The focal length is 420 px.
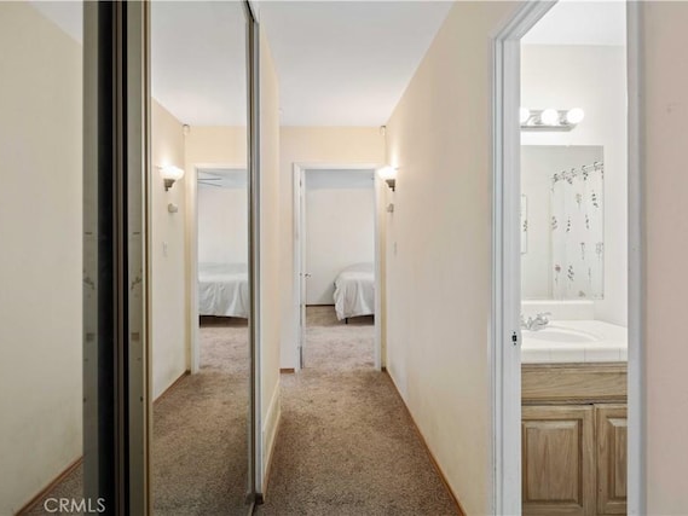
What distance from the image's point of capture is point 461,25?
6.57ft

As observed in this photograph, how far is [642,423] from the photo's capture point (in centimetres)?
89

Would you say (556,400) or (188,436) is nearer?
(188,436)

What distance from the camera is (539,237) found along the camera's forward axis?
2.66m

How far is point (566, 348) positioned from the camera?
6.05 feet

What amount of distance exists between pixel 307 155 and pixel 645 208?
3.69 metres

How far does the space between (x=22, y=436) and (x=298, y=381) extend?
144 inches

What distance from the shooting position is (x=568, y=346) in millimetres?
1881

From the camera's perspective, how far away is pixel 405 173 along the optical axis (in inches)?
133

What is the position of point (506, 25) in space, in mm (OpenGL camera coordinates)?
(575, 826, -1501)

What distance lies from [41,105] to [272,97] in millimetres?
2457

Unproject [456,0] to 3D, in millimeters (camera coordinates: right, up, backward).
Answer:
(550, 1265, -2065)

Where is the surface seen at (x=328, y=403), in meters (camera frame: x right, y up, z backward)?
(-0.13, -1.21, -3.46)

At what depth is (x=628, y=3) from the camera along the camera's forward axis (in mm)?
933

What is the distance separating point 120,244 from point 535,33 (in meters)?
2.56

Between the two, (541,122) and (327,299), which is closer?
(541,122)

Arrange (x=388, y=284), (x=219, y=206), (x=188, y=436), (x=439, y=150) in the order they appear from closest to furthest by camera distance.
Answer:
(x=188, y=436) → (x=219, y=206) → (x=439, y=150) → (x=388, y=284)

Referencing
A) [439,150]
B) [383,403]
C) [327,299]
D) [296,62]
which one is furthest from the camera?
[327,299]

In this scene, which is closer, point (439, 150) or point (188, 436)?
point (188, 436)

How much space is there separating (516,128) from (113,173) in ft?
4.68

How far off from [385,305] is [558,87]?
2588 millimetres

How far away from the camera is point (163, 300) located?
97cm

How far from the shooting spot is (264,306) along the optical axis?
2.39 metres
